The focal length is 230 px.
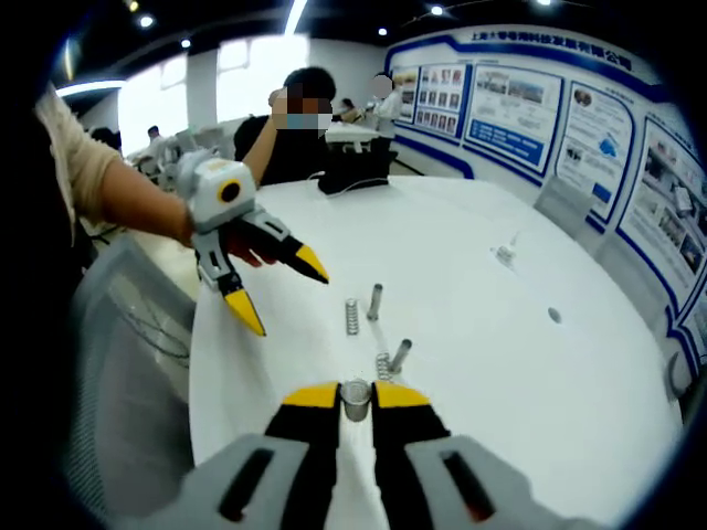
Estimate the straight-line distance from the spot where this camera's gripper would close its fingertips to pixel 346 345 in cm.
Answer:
15.2

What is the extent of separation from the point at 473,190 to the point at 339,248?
2.238 feet

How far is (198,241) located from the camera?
7.84 inches

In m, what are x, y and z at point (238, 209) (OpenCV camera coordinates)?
(-0.131, -0.070, 0.225)

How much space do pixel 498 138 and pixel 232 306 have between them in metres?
2.76

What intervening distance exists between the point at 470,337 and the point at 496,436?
0.483 feet

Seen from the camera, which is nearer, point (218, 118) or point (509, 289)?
point (509, 289)

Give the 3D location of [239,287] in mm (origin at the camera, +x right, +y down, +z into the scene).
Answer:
(-112, 14, 199)

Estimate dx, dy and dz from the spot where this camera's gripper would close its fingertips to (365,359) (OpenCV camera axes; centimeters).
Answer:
(0.5, 4.1, 13.5)

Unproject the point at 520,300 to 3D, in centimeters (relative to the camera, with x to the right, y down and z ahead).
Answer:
(30.1, 5.2, 35.1)

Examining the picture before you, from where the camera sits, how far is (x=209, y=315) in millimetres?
283

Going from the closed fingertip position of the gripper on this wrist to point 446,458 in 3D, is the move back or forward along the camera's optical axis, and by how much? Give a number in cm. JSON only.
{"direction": "back", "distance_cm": 8.1}

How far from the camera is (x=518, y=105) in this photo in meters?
1.42

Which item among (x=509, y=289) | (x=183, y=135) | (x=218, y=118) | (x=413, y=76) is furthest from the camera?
(x=218, y=118)

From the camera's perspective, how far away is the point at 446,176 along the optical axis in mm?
2882

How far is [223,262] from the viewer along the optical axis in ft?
0.66

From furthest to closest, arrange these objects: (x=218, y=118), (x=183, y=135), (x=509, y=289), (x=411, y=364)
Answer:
(x=218, y=118)
(x=183, y=135)
(x=509, y=289)
(x=411, y=364)

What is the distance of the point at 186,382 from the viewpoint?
886mm

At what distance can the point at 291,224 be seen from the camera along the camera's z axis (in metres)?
0.48

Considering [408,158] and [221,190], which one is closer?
[221,190]

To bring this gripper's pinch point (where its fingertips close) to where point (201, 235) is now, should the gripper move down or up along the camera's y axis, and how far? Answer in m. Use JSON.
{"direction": "up", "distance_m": 0.101}

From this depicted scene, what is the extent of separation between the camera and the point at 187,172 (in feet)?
0.54

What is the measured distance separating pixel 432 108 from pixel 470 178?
51.04 inches

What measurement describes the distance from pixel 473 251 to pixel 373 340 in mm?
318

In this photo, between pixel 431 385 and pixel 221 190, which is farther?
pixel 431 385

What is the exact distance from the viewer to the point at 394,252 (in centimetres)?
42.9

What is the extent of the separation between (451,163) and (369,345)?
315.5 centimetres
